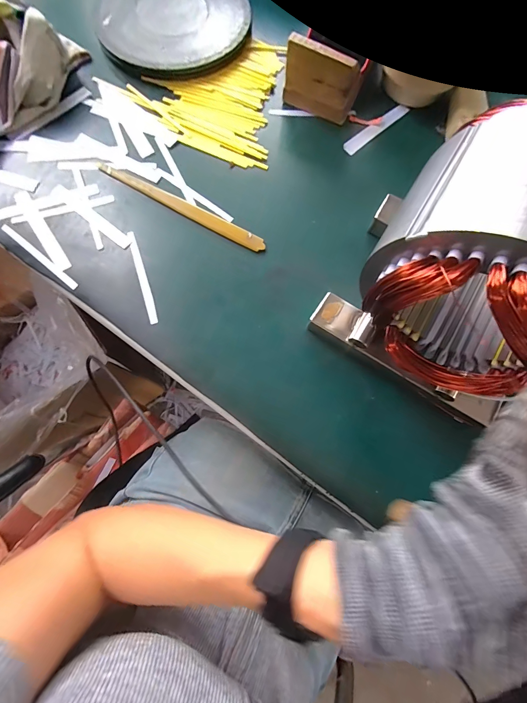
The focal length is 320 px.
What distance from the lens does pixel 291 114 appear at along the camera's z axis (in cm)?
41.4

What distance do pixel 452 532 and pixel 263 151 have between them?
420 millimetres

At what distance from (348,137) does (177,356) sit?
1.113ft

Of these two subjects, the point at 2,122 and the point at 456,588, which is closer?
the point at 456,588

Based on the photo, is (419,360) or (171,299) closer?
(419,360)

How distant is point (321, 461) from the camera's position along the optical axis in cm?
31.4

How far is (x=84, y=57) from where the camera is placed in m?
0.426

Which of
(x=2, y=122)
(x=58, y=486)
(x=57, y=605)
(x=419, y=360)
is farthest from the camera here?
(x=58, y=486)

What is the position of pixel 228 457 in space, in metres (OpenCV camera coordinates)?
(-0.051, 0.157, 0.472)

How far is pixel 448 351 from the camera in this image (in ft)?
0.896

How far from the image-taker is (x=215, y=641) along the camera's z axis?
0.273m

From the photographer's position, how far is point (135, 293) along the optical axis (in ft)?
1.141

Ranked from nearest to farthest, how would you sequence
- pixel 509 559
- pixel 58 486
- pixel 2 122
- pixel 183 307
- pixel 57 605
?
1. pixel 509 559
2. pixel 57 605
3. pixel 183 307
4. pixel 2 122
5. pixel 58 486

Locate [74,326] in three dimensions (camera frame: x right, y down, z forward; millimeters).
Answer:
(-362, -45, 631)

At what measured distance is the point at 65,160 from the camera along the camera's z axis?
38.2 centimetres

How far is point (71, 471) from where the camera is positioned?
1.644ft

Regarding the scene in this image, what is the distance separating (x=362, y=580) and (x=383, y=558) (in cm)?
1.6

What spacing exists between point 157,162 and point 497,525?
0.451 meters

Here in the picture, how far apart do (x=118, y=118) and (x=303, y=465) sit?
451 millimetres

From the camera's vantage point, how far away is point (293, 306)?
0.346 metres

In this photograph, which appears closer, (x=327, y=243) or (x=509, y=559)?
(x=509, y=559)

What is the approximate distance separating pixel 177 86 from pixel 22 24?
0.532ft

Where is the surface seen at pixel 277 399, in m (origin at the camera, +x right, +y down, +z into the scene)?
(0.015, 0.050, 0.327)
